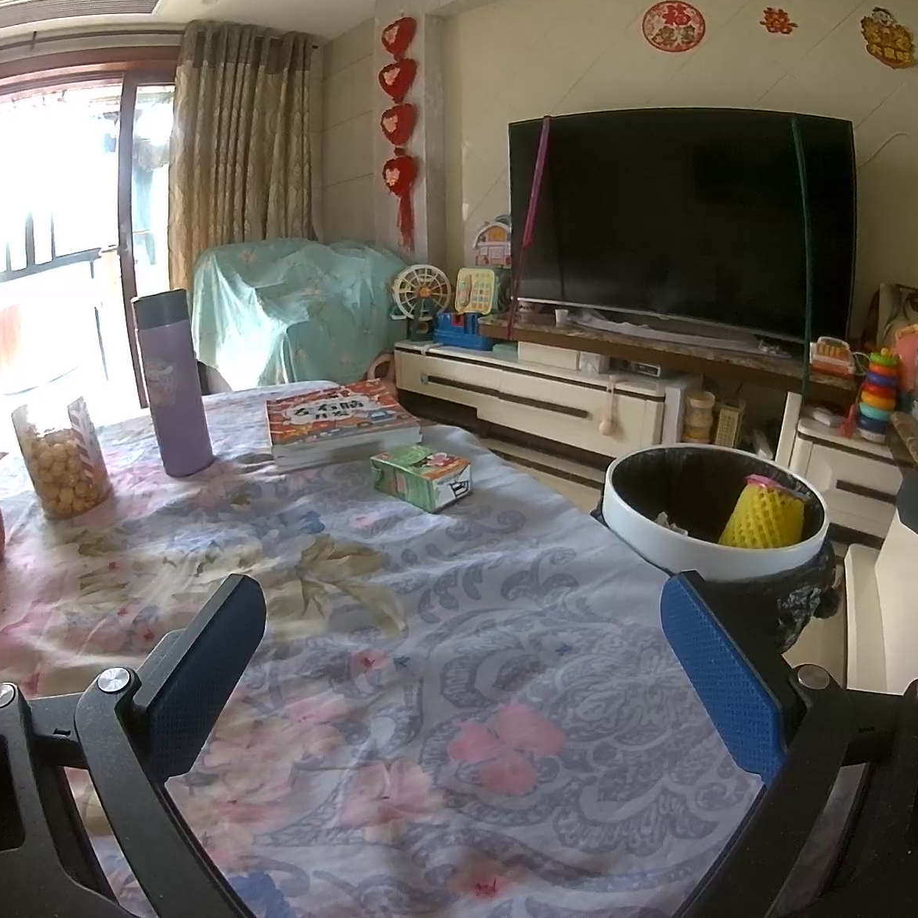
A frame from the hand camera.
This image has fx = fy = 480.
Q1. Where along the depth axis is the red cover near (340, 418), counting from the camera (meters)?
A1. The depth is 0.512 meters.

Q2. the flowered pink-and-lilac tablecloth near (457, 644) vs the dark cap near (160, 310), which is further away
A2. the dark cap

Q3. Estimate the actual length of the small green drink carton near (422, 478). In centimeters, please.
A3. 9.2 centimeters, roughly.

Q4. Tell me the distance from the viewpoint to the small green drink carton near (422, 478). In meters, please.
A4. The small green drink carton near (422, 478) sits about 0.381 meters away.

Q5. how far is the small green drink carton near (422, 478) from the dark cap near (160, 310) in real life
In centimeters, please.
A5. Roughly 31.3 centimeters.

